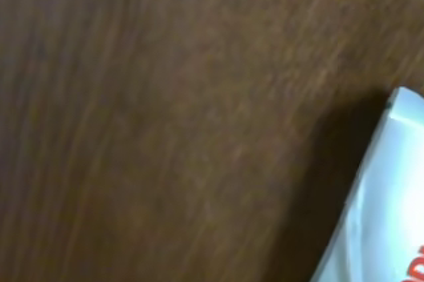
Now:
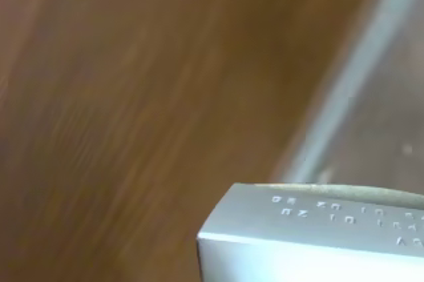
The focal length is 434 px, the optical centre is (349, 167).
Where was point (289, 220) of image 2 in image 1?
moved
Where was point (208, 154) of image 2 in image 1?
out of view
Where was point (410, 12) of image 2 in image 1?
out of view
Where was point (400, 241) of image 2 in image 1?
moved
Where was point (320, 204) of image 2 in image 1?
moved
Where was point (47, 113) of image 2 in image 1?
out of view
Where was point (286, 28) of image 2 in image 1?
out of view
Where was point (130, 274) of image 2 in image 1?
out of view
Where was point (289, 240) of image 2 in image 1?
moved
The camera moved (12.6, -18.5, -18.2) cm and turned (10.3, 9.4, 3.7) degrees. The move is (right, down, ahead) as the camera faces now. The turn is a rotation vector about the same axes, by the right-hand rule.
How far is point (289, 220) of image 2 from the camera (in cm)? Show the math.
In image 1: it moved, so can't triangulate
Depth ≈ 6.5 cm
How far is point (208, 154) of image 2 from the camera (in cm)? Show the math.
In image 1: out of view, so can't triangulate
Depth ≈ 25.0 cm
